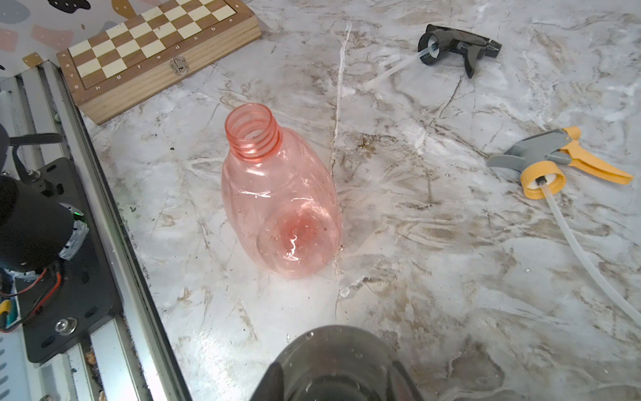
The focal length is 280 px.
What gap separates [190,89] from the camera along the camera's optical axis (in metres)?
0.381

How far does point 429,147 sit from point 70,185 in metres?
0.379

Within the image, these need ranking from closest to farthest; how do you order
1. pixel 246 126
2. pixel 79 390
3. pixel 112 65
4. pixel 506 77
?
pixel 246 126, pixel 79 390, pixel 506 77, pixel 112 65

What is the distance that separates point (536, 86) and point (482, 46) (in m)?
0.075

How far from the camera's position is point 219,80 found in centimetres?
38.4

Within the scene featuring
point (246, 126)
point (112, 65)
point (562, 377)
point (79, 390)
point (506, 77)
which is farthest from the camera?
point (112, 65)

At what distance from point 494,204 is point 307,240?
7.02 inches

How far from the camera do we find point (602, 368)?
0.181 meters

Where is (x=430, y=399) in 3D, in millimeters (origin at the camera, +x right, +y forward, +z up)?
(78, 186, -130)

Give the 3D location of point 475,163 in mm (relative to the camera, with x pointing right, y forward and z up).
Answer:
(155, 274, 34)

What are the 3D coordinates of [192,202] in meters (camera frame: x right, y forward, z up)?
(-0.128, 0.294, -0.003)

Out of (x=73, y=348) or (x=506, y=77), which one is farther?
(x=506, y=77)

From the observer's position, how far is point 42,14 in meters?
0.419

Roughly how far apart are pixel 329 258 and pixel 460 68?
0.274m

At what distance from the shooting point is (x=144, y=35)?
15.72 inches

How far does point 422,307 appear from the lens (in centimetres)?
21.6

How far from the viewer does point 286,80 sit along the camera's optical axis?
367 mm

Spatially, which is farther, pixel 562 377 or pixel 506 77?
pixel 506 77

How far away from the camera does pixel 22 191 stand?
0.790 ft

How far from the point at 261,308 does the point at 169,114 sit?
26.4 cm

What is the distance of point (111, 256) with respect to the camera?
0.275 meters

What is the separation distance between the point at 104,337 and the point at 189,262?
8.4 centimetres

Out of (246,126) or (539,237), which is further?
(539,237)
